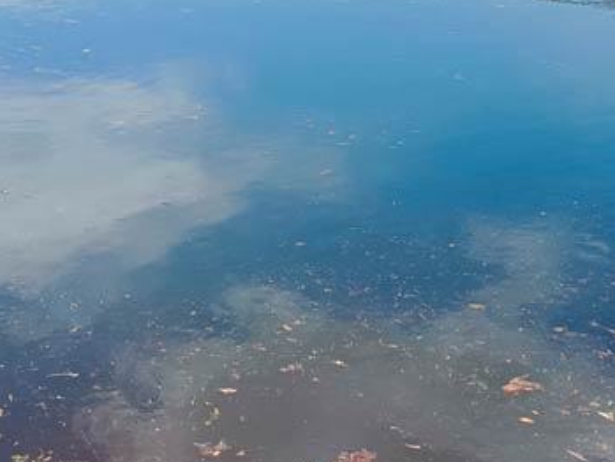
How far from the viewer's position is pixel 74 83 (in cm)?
1083

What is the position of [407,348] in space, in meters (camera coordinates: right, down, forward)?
(0.45, 0.52, 7.09)

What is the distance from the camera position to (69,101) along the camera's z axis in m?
10.4

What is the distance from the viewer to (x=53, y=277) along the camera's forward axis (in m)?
7.80

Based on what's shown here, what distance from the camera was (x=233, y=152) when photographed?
952cm

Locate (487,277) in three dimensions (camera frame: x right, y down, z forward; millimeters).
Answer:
(882, 226, 7776)

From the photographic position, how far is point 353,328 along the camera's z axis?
7.27 metres

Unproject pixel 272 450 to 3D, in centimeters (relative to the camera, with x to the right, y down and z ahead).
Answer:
(-14, 85, 628)

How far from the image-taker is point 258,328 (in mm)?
7285

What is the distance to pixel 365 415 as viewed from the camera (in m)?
6.54

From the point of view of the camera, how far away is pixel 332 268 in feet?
25.9

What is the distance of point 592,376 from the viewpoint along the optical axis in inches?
269
